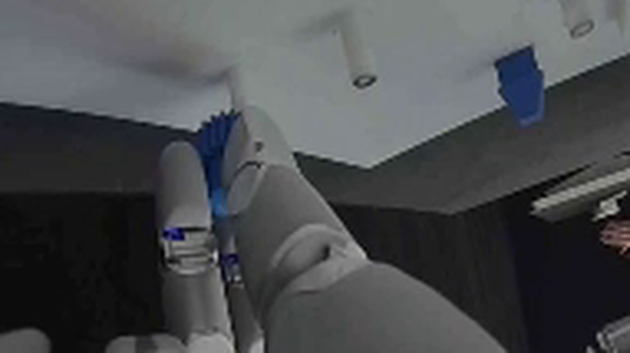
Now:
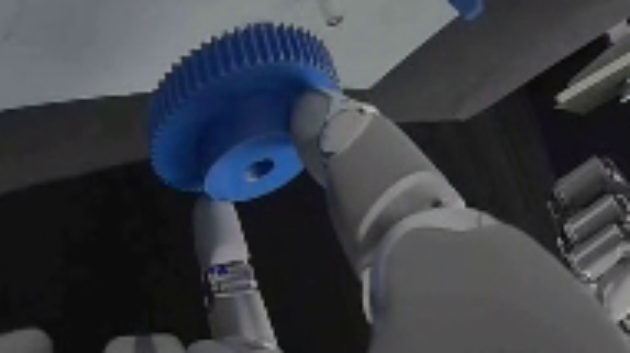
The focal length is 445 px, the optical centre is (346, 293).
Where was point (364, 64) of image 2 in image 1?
[374, 142]
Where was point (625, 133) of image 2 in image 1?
[590, 250]
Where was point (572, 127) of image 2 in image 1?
[539, 233]
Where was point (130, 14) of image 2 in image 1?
out of view
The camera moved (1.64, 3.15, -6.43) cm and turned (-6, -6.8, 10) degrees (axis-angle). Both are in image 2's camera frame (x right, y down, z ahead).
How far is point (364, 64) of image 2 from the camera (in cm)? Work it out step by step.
Same point in image 1: (374, 142)
Lens distortion: too large to triangulate
Depth ~ 29.7 cm
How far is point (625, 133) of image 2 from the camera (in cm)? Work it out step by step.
Same point in image 1: (590, 250)
Lens distortion: too large to triangulate
Depth ~ 247.6 cm
